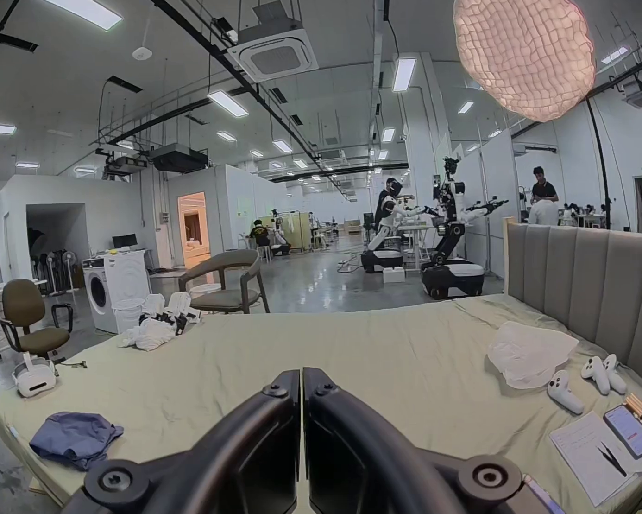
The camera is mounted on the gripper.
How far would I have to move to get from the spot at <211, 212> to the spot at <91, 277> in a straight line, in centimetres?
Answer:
540.2 centimetres
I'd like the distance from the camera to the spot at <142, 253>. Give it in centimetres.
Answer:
256.2 centimetres
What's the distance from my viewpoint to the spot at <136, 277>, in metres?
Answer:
2.448 metres
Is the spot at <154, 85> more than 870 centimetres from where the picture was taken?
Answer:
no
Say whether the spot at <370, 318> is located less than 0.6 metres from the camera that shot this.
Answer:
no
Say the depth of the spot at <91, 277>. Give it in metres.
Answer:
2.154 metres
